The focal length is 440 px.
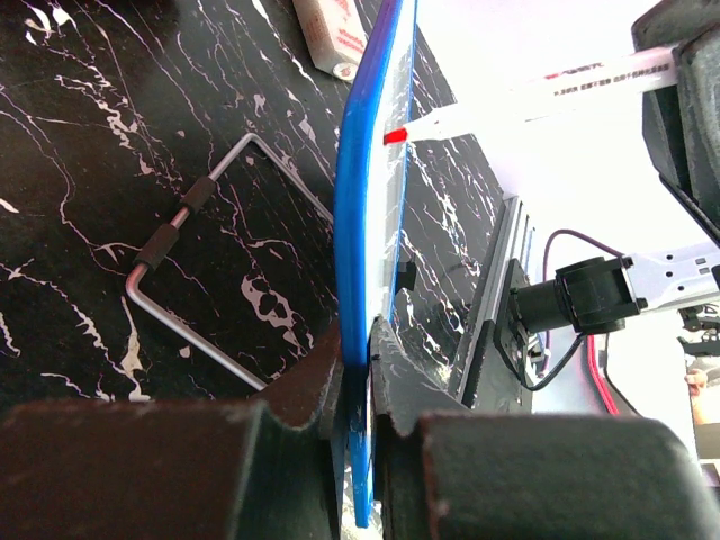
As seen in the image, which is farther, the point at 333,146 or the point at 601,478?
the point at 333,146

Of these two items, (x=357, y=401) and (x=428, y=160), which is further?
(x=428, y=160)

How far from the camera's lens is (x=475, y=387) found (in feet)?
1.42

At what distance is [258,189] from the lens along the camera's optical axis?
0.935ft

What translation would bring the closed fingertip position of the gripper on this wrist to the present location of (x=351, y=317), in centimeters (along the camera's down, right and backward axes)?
(-1.0, 0.0, 5.2)

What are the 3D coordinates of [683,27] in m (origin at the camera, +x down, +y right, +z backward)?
(-0.064, 0.083, -0.112)

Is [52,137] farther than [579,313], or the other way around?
[579,313]

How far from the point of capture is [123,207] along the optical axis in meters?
0.21

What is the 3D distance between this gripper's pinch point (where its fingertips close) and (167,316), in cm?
10.8

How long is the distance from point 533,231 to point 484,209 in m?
0.25

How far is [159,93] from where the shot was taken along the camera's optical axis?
0.25 m

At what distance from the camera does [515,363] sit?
526 mm

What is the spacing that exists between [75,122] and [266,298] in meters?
0.13

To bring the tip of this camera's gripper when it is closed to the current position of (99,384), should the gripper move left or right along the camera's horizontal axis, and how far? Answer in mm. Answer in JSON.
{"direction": "left", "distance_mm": 105}

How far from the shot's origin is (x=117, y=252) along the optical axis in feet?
0.66

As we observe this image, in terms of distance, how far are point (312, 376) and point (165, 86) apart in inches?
8.93

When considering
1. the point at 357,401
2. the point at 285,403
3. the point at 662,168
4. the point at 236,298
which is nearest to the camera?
the point at 285,403

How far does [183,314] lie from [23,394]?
73 mm

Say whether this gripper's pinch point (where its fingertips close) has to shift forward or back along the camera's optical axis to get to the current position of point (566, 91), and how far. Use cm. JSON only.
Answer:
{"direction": "back", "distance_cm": 3.7}

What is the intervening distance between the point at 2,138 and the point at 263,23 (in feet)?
0.77

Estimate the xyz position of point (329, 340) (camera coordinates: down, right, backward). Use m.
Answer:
(0.019, -0.010, -0.128)

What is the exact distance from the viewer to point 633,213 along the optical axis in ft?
2.58

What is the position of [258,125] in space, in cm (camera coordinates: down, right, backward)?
(-10.4, -7.2, -30.5)

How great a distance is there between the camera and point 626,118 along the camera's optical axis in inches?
27.64

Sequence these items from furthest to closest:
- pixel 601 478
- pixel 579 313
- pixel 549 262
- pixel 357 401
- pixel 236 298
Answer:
pixel 549 262, pixel 579 313, pixel 236 298, pixel 357 401, pixel 601 478

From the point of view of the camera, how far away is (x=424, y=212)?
1.565ft

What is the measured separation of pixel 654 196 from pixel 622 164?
8.4cm
